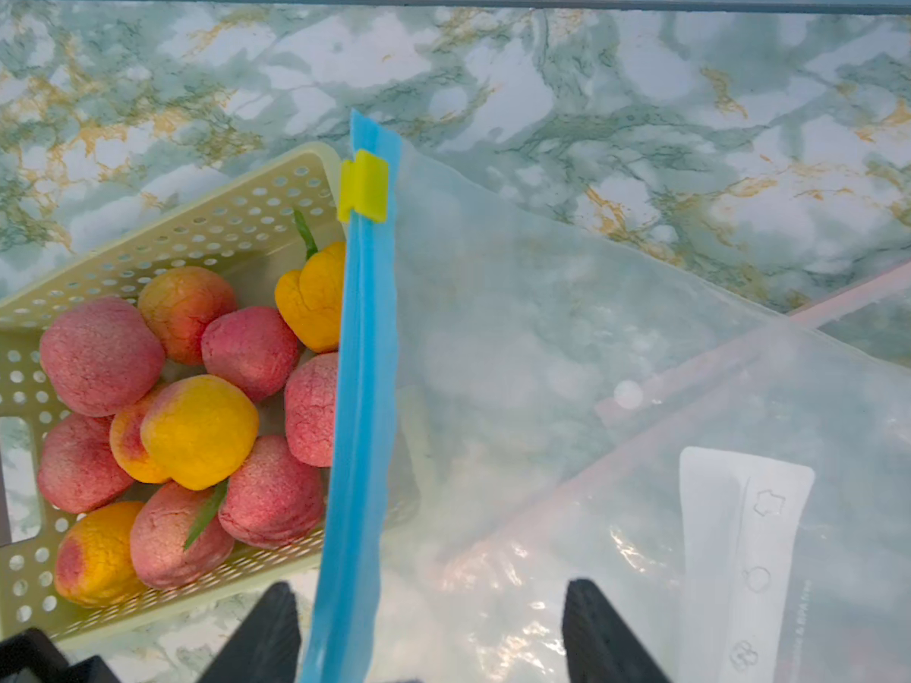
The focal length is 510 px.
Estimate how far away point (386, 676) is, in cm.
32.6
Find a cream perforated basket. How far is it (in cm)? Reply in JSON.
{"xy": [6, 364], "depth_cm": 36.9}
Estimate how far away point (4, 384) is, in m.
0.364
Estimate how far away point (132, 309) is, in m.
0.330
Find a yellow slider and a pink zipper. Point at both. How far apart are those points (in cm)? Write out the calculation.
Yellow slider: at (364, 187), depth ≈ 11.1 cm
Pink zipper: at (843, 300), depth ≈ 29.7 cm
Difference across the image ≈ 25.9 cm
Depth difference = 29.7 - 11.1 = 18.6 cm
Straight-line distance = √(difference across the image² + depth difference²) = √(25.9² + 18.6²) = 31.9 cm
